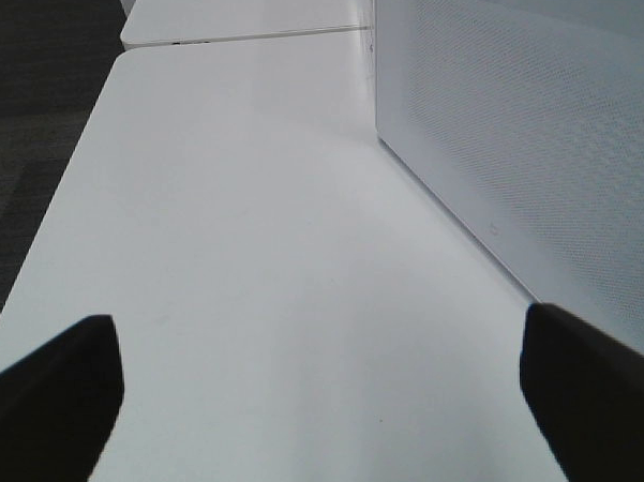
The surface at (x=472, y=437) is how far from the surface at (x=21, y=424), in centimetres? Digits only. 31.9
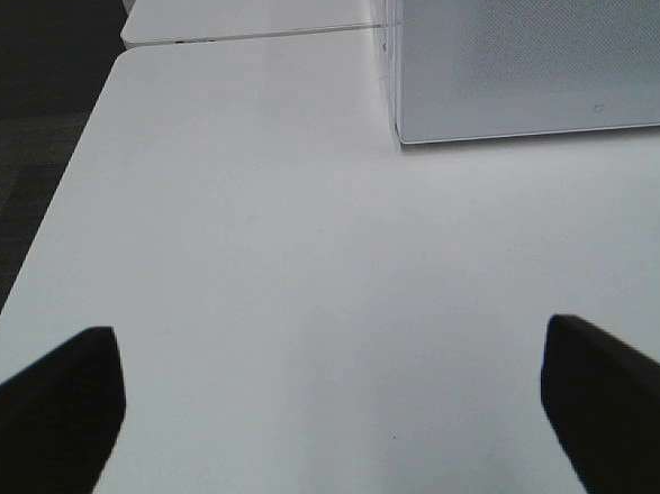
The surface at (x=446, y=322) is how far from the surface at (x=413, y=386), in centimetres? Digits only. 5.7
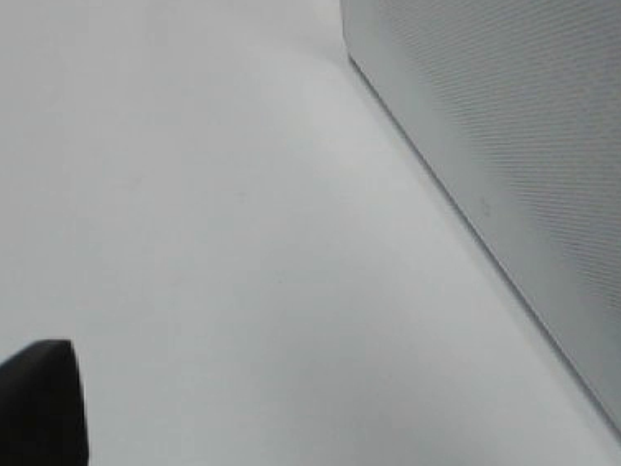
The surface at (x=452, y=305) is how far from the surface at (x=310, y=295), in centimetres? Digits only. 7.3
